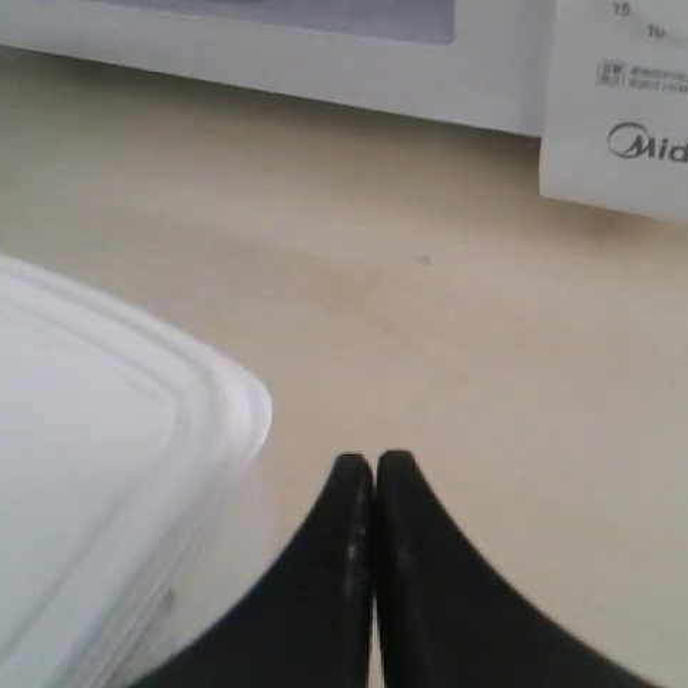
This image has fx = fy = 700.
- The Midea logo seen at 670,146 left of the gripper?
(1) No
(2) Yes
- 1
- How far ahead of the fingertips is the Midea logo seen at 670,146, measured along the gripper's pointing direction?
(1) 111 mm
(2) 13 mm
(3) 54 mm
(4) 26 mm
- 1
